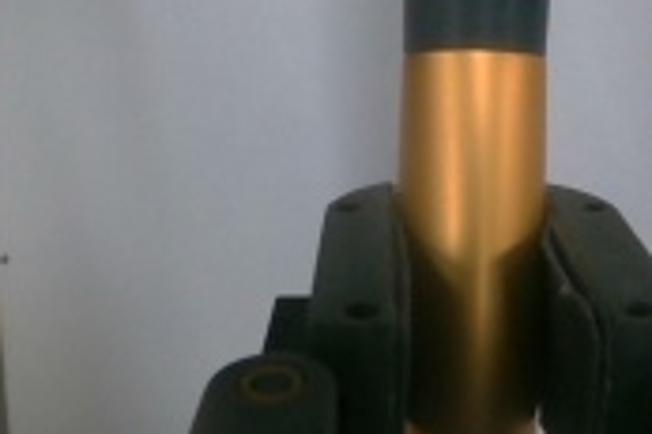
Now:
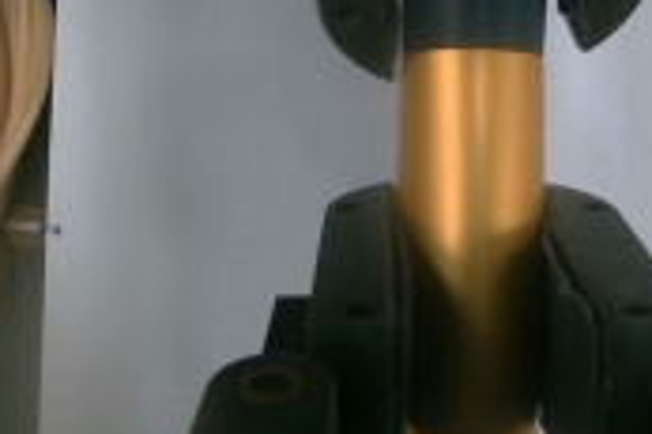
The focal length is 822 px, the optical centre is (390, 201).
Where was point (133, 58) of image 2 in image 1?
[56, 93]
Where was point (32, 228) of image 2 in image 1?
out of view
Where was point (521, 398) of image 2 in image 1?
on the gripper
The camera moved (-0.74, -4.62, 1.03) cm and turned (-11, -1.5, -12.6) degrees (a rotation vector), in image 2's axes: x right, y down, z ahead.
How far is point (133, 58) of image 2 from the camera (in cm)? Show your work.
In image 1: (56, 93)
Lens distortion: small
Without the rotation = (56, 93) rotated by (11, 1.5, 12.6) degrees = (114, -143)
Parallax in y = -143 - 58 = -201 px
Pixels from centre = -143 - 201 = -344 px
Depth = (focal length * move down - pixels from centre * move ahead) / parallax = (822 * (-4.62) - (-344) * 1.03) / (-201) = (-3797.64 - (-354.32)) / (-201) = -3443.32 / (-201) = 17.1 cm
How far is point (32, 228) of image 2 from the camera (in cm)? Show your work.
In image 1: out of view, so can't triangulate
Estimated depth ≈ 25.0 cm
